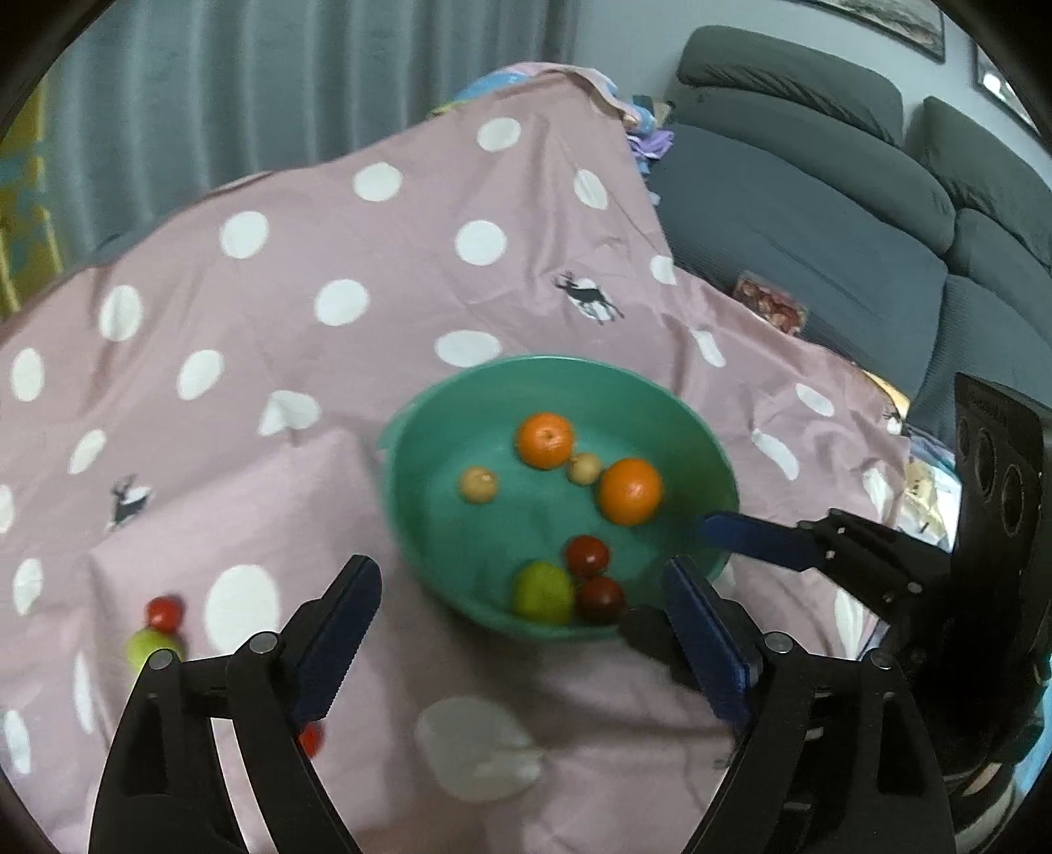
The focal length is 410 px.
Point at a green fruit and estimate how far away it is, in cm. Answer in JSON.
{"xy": [544, 591], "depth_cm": 21.7}
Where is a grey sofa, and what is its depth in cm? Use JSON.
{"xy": [821, 217], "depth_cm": 48.9}
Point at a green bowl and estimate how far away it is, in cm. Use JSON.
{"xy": [657, 401], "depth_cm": 28.0}
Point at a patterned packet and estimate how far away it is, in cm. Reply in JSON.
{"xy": [769, 305], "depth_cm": 50.5}
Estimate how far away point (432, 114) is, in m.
0.534
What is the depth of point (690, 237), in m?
0.574
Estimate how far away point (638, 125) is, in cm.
57.2
